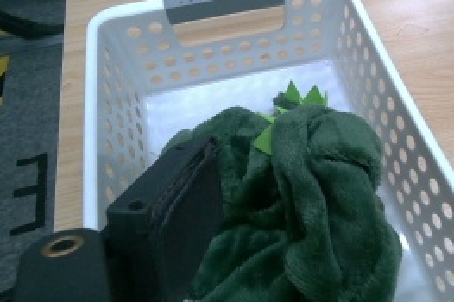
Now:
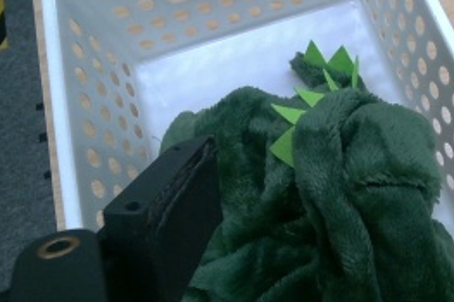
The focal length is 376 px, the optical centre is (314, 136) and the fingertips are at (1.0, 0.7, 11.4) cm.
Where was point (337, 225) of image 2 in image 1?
[300, 187]
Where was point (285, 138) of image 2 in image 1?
[265, 133]
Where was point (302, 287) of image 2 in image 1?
[271, 261]
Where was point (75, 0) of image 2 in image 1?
[110, 36]
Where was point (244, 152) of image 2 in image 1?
[231, 152]
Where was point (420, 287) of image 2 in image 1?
[361, 235]
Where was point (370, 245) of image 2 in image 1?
[325, 204]
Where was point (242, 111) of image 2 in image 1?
[233, 122]
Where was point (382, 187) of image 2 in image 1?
[335, 161]
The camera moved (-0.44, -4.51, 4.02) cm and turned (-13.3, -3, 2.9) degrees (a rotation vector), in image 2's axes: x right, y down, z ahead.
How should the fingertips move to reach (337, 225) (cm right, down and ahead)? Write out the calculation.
In image 1: (300, 187)
Lens distortion: small
With the camera's turn undone = (300, 187) rotated by (13.3, 3, -2.9) degrees = (320, 99)
Disparity in y = 99 − 225 = -126 px
Pixels from centre = 99 − 136 = -37 px
Depth = (focal length × move down − pixels from centre × move ahead) ÷ disparity = (376 × (-4.51) − (-37) × 4.02) ÷ (-126) = (-1695.76 − (-148.74)) ÷ (-126) = -1547.02 ÷ (-126) = 12.3 cm
Right of the camera = (x − centre x) × depth ÷ focal length = (337 − 314) × 12.3 ÷ 376 = 0.8 cm
Down from the camera = (y − centre y) × depth ÷ focal length = (225 − 136) × 12.3 ÷ 376 = 2.9 cm
Offset = (right, down, depth) − fingertips = (0.8, 2.9, 12.3) − (1.0, 0.7, 11.4) = (-0.2, 2.2, 0.9) cm
Would the fingertips close on that exact spot? no
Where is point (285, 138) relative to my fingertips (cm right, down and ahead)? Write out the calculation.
In image 1: (265, 133)
Lens distortion: small
With the camera's turn undone = (265, 133) rotated by (13.3, 3, -2.9) degrees = (282, 46)
Disparity in y = 46 − 138 = -92 px
Pixels from centre = 46 − 136 = -90 px
Depth = (focal length × move down − pixels from centre × move ahead) ÷ disparity = (376 × (-4.51) − (-90) × 4.02) ÷ (-92) = (-1695.76 − (-361.8)) ÷ (-92) = -1333.96 ÷ (-92) = 14.5 cm
Right of the camera = (x − centre x) × depth ÷ focal length = (285 − 314) × 14.5 ÷ 376 = -1.1 cm
Down from the camera = (y − centre y) × depth ÷ focal length = (138 − 136) × 14.5 ÷ 376 = 0.1 cm
Offset = (right, down, depth) − fingertips = (-1.1, 0.1, 14.5) − (1.0, 0.7, 11.4) = (-2.1, -0.6, 3.1) cm
Would the fingertips close on that exact spot? no
